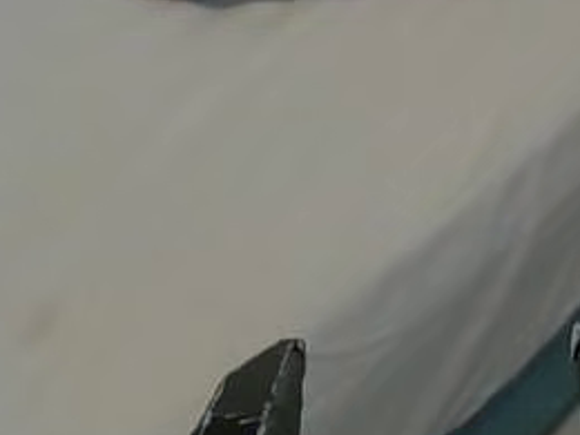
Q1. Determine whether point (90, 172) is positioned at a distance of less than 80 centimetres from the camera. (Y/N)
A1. Y

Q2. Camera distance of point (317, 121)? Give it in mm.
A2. approximately 600 millimetres

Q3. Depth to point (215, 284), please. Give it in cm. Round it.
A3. approximately 52 centimetres

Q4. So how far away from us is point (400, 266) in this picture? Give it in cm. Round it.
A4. approximately 51 centimetres

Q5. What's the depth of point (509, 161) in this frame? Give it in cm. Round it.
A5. approximately 55 centimetres

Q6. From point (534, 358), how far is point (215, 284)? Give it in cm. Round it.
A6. approximately 30 centimetres

